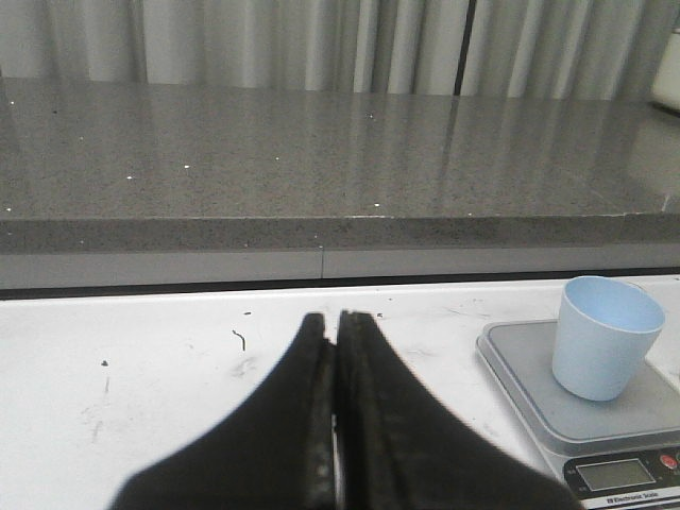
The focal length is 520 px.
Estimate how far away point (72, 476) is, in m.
0.380
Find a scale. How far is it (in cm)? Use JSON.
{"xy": [612, 451], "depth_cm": 40.4}
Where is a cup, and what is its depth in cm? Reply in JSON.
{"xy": [610, 328], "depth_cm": 38.5}
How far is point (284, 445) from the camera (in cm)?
6.6
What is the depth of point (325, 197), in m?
0.629
